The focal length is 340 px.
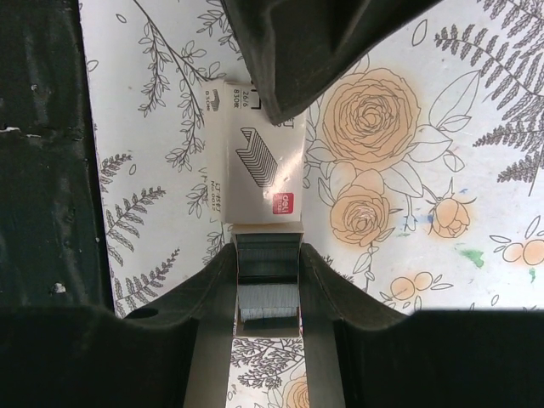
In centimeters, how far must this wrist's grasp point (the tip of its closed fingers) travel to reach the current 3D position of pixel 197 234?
3.3

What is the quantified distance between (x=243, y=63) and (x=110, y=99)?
5.6cm

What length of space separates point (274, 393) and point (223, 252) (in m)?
0.098

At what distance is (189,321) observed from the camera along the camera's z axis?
6.2 centimetres

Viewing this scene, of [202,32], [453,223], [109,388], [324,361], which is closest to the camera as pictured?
[109,388]

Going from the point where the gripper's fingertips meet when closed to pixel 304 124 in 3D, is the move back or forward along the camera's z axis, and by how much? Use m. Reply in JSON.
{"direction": "back", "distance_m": 0.028}

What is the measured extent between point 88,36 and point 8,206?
0.087 meters

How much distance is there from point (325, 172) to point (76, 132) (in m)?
0.108

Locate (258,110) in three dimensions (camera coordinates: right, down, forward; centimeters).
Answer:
(-0.5, -3.4, 11.8)

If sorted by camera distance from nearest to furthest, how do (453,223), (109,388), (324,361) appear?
(109,388) → (324,361) → (453,223)

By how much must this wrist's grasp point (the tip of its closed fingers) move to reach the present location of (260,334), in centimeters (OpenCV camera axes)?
(-0.4, 3.8, 0.0)

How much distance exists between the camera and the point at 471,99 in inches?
5.15

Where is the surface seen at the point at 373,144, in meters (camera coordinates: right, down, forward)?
(0.042, -0.026, 0.137)

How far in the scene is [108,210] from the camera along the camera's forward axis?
149 millimetres

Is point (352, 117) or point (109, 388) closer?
point (109, 388)

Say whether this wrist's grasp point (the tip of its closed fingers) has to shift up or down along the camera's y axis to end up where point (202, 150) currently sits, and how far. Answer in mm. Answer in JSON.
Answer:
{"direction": "up", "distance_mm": 43}

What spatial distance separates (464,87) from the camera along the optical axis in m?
0.130

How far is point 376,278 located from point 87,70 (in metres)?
0.152

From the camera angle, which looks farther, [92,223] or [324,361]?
[92,223]

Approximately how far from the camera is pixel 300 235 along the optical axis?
0.135 metres

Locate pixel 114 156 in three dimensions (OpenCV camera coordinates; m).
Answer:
(-0.067, -0.022, 0.141)

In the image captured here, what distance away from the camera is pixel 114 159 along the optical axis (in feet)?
0.465

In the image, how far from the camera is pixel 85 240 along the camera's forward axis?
15.7cm

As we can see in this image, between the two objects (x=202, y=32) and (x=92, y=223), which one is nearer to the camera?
(x=202, y=32)

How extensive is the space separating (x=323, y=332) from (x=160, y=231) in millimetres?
104

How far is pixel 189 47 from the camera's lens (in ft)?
0.419

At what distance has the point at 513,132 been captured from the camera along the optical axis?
0.134m
